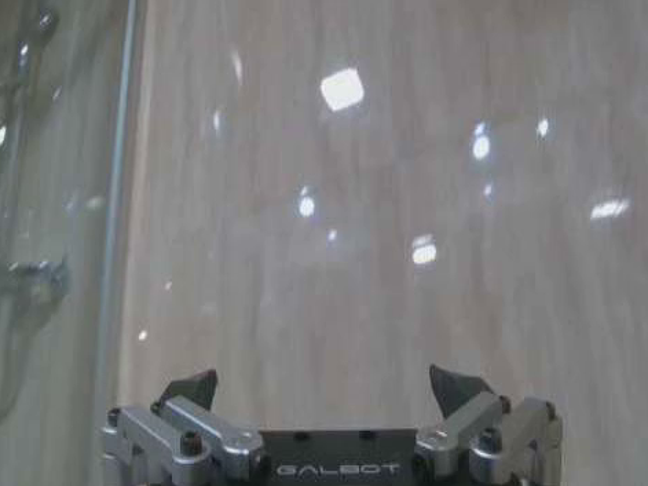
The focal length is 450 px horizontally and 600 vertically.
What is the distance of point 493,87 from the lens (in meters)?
0.741

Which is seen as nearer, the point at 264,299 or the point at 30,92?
the point at 264,299

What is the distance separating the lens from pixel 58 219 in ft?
3.588

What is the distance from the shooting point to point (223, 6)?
1.090m

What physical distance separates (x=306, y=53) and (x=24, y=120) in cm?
87.8

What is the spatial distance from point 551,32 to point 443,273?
0.339m

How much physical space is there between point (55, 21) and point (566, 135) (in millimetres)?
1368

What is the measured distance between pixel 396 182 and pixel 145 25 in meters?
0.861

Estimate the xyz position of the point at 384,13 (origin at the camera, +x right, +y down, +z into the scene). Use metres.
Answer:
(0.119, -0.337, 0.875)

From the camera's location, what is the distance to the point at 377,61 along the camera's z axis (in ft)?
2.798

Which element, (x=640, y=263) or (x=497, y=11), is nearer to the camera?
(x=640, y=263)

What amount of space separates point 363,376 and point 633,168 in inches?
17.45

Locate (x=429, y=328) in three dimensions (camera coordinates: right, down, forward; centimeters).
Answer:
(16.3, 9.9, 68.6)

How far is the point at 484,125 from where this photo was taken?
0.730 m

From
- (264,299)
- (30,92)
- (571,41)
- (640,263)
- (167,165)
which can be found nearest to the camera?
(640,263)

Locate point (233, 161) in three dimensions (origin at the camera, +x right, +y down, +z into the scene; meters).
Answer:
(-0.193, -0.130, 0.947)

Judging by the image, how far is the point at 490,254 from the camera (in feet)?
2.220

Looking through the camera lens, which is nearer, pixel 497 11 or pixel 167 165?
pixel 497 11

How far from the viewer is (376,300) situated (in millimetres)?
733

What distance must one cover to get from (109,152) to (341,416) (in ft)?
2.665

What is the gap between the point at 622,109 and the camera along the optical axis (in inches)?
25.47

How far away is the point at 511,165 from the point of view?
0.696 metres

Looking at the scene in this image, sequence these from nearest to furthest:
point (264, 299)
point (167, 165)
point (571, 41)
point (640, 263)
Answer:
1. point (640, 263)
2. point (571, 41)
3. point (264, 299)
4. point (167, 165)
